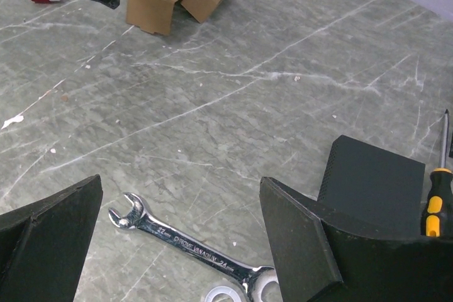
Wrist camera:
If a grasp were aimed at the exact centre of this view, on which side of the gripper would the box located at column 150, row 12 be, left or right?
left
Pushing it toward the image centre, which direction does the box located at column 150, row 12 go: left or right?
right
